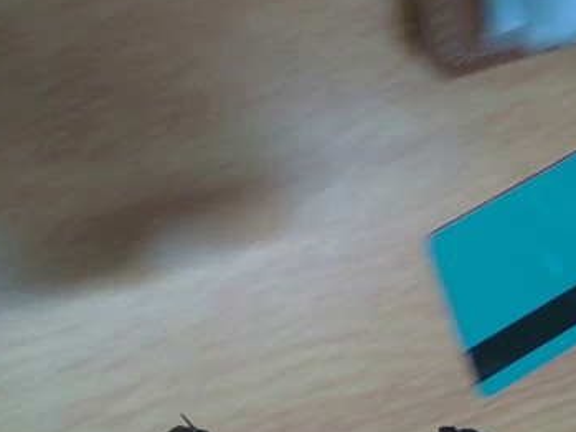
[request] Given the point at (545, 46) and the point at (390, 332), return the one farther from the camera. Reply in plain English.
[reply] Of the point at (545, 46) and the point at (390, 332), the one farther from the camera is the point at (390, 332).
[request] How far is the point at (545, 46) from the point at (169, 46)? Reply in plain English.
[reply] A string stretched from the point at (545, 46) to the point at (169, 46) would measure 2.6 in.
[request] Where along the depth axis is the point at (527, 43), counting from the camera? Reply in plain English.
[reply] The distance between the camera and the point at (527, 43) comes out to 4.5 in.
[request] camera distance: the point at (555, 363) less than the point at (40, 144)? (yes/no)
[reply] no
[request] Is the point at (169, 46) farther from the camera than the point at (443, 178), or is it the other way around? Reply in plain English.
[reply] In this photo, of the point at (169, 46) and the point at (443, 178), the more distant one is the point at (443, 178).
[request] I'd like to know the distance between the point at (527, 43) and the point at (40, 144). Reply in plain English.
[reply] The direct distance between the point at (527, 43) and the point at (40, 144) works out to 3.4 in.
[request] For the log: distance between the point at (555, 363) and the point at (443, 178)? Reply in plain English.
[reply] The estimated distance from the point at (443, 178) to the point at (555, 363) is 2.7 in.
